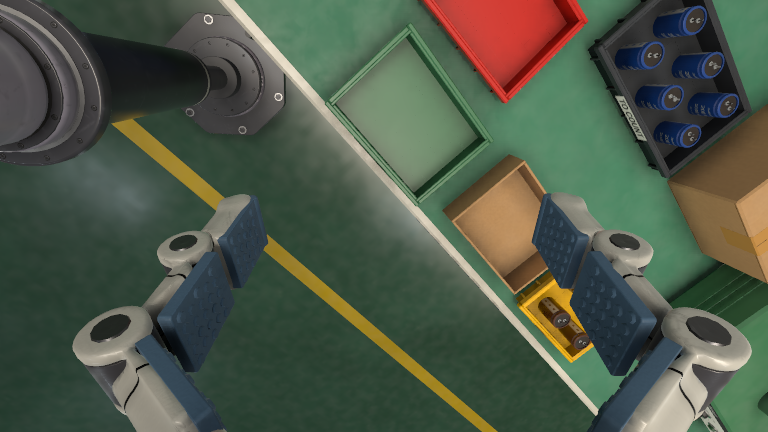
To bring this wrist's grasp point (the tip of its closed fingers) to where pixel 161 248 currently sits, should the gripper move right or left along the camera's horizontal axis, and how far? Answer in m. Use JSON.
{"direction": "left", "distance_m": 0.072}

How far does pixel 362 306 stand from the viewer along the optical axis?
1581mm

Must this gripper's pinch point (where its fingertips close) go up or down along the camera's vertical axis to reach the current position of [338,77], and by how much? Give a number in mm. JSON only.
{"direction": "up", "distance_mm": 189}

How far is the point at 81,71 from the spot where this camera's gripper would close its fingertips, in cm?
40.0

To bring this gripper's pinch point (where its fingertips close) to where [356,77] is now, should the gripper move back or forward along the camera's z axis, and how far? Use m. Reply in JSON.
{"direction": "forward", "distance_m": 0.321}

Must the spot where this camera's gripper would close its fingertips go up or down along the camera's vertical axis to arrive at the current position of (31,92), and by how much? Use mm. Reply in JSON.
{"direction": "up", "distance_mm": 109}

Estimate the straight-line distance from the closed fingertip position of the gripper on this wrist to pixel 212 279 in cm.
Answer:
6.9

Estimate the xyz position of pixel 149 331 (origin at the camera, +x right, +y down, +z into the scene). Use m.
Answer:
(-0.055, 0.027, 0.083)

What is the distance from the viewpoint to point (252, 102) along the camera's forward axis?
111.3 cm

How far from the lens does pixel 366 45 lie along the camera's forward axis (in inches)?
18.76

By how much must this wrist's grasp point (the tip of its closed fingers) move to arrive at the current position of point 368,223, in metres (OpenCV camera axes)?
(-0.068, 0.030, 1.301)

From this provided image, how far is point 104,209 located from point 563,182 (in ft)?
4.776

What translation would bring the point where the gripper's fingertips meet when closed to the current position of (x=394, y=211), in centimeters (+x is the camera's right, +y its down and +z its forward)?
(3.7, -1.9, 129.9)

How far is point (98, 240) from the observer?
51.24 inches

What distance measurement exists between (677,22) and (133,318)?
672 millimetres

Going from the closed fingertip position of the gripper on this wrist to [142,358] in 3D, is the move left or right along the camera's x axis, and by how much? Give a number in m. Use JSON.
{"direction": "left", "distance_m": 0.057}

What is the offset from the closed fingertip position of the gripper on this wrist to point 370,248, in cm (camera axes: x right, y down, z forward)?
(-6.2, 13.5, 134.3)

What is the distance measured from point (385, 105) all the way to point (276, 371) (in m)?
1.512

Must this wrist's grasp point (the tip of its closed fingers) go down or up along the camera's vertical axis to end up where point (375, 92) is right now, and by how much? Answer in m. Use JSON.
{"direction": "up", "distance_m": 0.172}

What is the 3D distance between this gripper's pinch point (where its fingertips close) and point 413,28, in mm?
392
